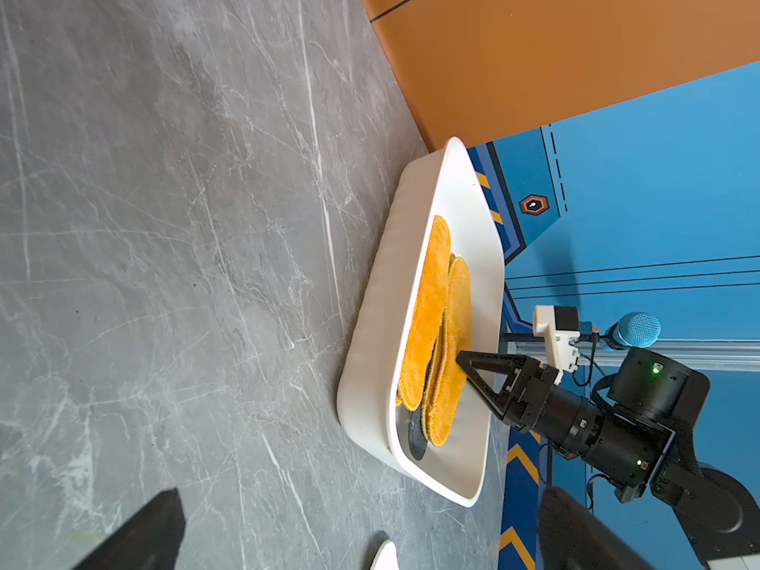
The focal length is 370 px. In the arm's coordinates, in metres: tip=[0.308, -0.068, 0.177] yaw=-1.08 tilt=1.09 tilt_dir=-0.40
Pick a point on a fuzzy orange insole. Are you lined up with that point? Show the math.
Fuzzy orange insole: pixel (432, 297)
Going straight down, the gripper lands at: (94, 432)
Offset right in the image: about 0.292 m
Offset up in the image: about 0.091 m
Image right, in the arm's axes = (cos(yaw), sin(yaw)) = (cos(-1.08), sin(-1.08)) = (0.471, -0.882)
Image up, in the arm's axes = (-sin(yaw), cos(yaw)) = (0.882, 0.471)
Move = offset right * image right + offset up * image up = 0.292 * (0.471, -0.882) + 0.091 * (0.882, 0.471) = (0.218, -0.215) m
New position = tip + move = (0.308, -0.068) + (0.218, -0.215) = (0.526, -0.283) m
Distance to move = sqrt(0.218^2 + (-0.215)^2) = 0.306 m
Lined up (within 0.02 m)? 0.306 >= 0.02, so no
